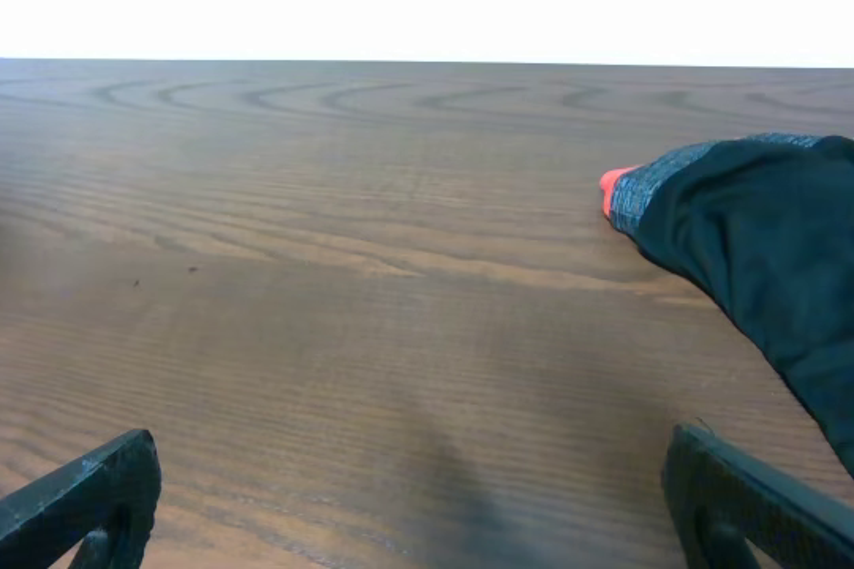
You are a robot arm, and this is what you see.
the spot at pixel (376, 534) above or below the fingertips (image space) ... Below.
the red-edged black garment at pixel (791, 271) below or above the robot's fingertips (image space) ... Above.
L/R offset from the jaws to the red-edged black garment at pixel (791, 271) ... 0.20m right.
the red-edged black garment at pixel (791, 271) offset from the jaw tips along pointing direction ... 0.18m.
